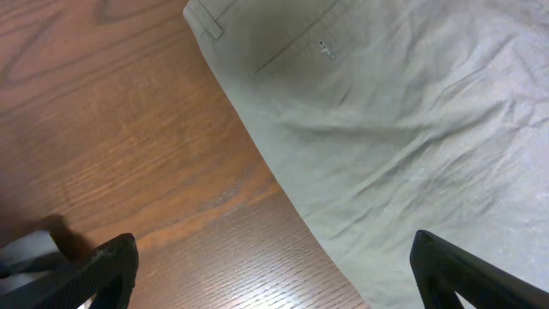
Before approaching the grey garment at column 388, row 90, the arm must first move 10.4 cm right and 1.9 cm up.
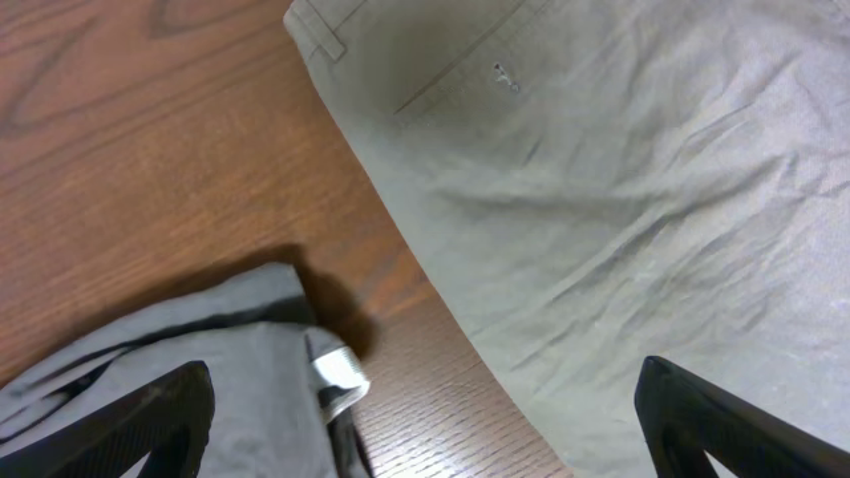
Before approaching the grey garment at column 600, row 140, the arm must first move 10.4 cm right and 1.9 cm up.
